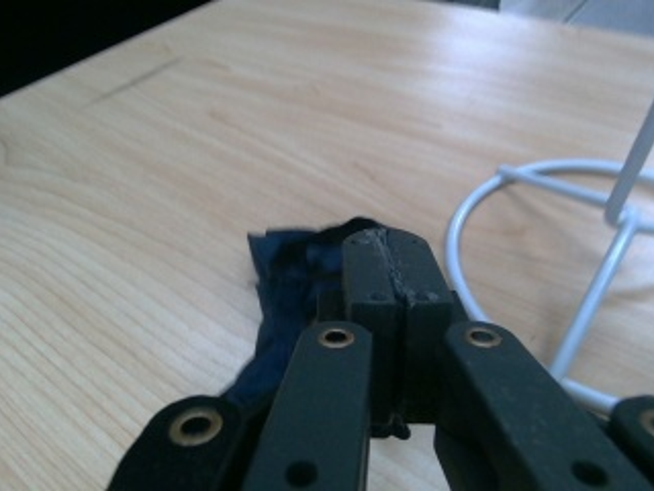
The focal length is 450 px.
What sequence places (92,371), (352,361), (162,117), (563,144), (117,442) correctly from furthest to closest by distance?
(162,117)
(563,144)
(92,371)
(117,442)
(352,361)

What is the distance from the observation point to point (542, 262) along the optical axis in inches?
7.38

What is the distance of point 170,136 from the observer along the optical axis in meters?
0.285

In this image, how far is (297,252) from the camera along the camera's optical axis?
0.182m

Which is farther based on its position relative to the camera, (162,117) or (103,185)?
(162,117)

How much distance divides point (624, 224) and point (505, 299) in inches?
2.02

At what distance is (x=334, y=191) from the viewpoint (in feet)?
0.764

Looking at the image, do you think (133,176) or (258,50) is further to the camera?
(258,50)

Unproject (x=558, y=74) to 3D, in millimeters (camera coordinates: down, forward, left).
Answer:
(-117, 296, -159)

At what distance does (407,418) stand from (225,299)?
123mm

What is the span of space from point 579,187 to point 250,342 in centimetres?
17.6

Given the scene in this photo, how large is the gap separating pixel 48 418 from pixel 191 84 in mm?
247

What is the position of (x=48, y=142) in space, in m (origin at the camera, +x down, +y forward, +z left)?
(-0.067, 0.294, 0.180)

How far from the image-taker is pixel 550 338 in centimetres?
16.3

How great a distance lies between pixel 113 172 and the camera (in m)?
0.263

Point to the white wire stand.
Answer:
(620, 254)

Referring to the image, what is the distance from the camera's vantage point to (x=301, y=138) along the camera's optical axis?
0.883 feet

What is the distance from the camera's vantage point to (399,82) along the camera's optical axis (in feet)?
1.003
